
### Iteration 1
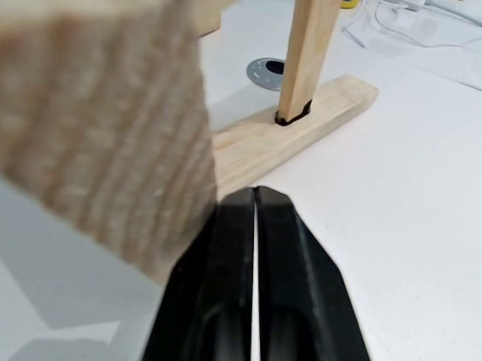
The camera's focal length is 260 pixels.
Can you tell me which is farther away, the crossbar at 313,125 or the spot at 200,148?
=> crossbar at 313,125
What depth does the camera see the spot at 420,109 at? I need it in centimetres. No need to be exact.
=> 26
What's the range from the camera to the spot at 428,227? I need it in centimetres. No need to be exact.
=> 17
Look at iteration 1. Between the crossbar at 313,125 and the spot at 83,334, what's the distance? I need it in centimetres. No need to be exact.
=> 19

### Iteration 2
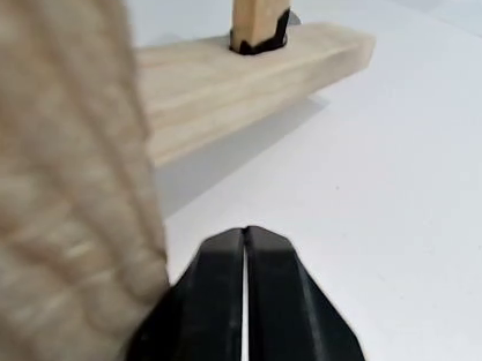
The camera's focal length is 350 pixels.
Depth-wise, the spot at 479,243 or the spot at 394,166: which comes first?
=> spot at 479,243
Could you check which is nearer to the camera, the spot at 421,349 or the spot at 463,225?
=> spot at 421,349
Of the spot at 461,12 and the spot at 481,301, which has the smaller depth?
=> spot at 481,301
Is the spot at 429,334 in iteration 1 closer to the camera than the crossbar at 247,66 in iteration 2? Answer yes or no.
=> yes
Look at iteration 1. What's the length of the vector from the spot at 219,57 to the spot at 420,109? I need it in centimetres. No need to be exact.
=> 22
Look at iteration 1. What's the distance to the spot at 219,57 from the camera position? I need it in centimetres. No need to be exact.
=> 29
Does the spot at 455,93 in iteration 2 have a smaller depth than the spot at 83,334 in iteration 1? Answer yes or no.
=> no
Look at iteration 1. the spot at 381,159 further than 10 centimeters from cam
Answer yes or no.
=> yes
